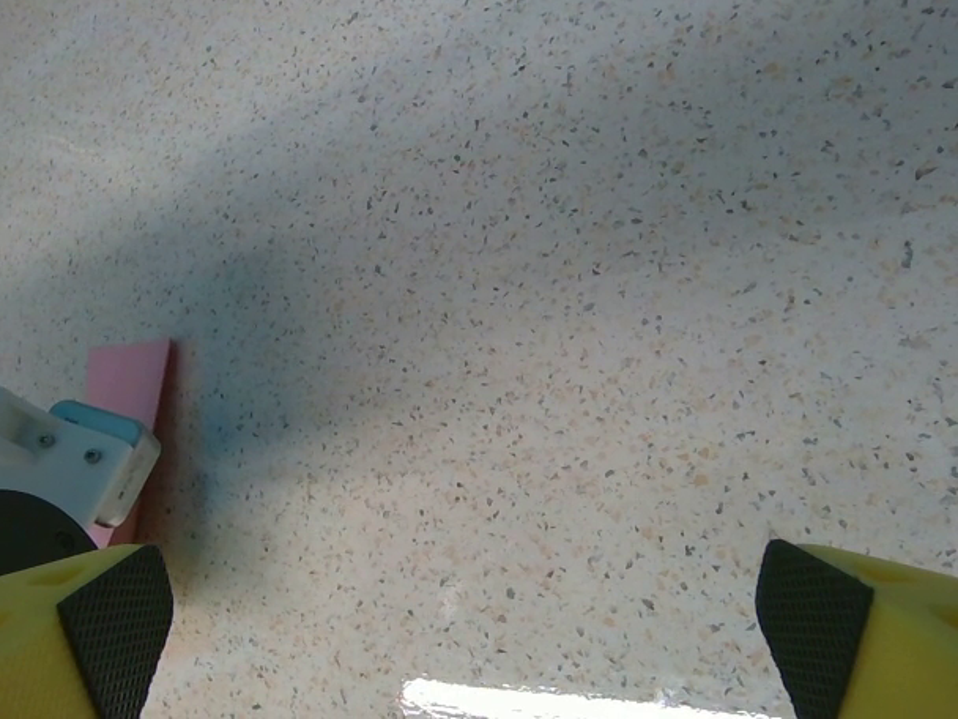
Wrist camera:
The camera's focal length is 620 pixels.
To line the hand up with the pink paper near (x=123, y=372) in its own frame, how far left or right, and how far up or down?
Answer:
In the end effector's frame, pointing the fingers straight at the pink paper near (x=123, y=372) calls for a shift of 7.9 inches to the left and 4.1 inches down.
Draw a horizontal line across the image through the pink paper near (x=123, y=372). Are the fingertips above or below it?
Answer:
The fingertips appear below the pink paper near (x=123, y=372) in the image.
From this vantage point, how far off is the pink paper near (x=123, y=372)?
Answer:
From the look of it, the pink paper near (x=123, y=372) is 14.4 inches from the camera.
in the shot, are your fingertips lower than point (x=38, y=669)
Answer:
No.
